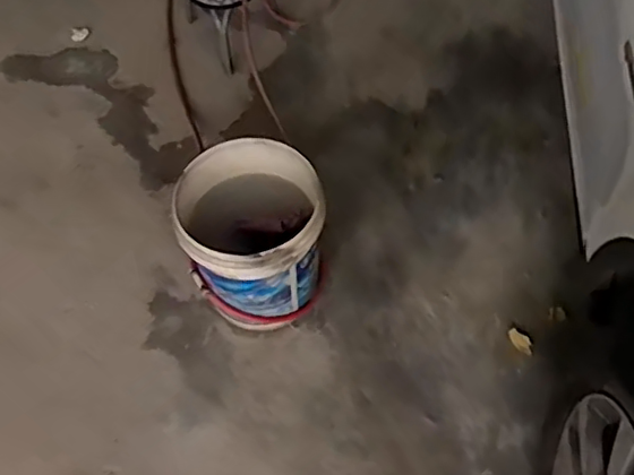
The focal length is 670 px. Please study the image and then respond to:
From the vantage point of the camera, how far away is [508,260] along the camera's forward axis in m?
1.64

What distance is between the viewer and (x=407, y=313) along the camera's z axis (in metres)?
1.58

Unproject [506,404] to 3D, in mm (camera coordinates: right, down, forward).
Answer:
(418, 368, 1473)

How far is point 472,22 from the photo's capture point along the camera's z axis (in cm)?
217.9

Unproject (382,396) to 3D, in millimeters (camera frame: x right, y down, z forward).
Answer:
(147, 358, 1503)

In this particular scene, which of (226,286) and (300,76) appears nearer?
(226,286)

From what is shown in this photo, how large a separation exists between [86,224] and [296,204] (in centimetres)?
67.1

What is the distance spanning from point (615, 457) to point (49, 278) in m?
1.30

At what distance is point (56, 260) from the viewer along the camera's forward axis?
5.437 ft

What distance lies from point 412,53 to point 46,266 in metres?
1.27

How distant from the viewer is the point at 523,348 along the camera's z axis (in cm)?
154.2

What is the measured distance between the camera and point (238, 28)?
6.398ft

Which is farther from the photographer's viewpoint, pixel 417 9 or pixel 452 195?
pixel 417 9

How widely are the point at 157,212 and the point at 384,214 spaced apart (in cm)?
61.2

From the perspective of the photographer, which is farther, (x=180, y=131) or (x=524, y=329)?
(x=180, y=131)

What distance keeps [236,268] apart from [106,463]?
1.665ft

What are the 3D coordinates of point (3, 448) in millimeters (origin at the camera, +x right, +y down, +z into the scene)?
(-656, 443, 1400)

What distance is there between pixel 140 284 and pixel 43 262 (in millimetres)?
265

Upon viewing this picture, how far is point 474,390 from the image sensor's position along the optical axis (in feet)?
4.96

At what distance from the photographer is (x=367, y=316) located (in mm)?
1573

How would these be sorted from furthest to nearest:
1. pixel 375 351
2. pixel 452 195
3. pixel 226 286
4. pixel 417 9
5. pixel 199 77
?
pixel 417 9 > pixel 199 77 > pixel 452 195 > pixel 375 351 > pixel 226 286

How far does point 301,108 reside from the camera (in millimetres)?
1951

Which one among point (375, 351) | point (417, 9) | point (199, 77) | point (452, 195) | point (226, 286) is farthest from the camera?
point (417, 9)
